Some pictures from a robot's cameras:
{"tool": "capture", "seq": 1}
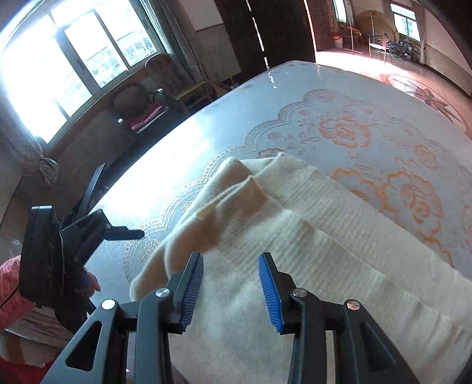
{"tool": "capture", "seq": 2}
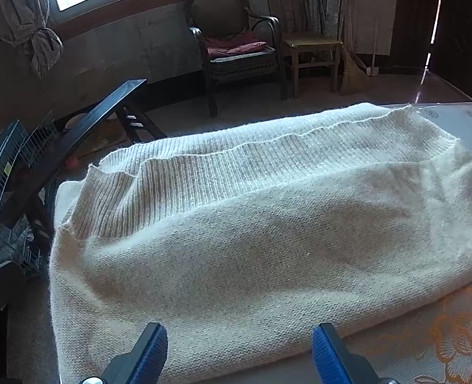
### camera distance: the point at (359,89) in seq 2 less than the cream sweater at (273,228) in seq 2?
no

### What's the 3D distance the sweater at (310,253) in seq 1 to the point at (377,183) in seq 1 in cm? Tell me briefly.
I get 14.7 centimetres.

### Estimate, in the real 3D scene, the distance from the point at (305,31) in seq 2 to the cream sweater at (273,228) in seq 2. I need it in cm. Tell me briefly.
Roughly 233.1 centimetres.

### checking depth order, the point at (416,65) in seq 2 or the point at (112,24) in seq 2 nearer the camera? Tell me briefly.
Going with the point at (112,24) in seq 2.

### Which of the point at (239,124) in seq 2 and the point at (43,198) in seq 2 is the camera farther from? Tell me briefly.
The farther one is the point at (239,124) in seq 2.

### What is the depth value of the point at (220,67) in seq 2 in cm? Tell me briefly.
Depth: 164.7 centimetres.

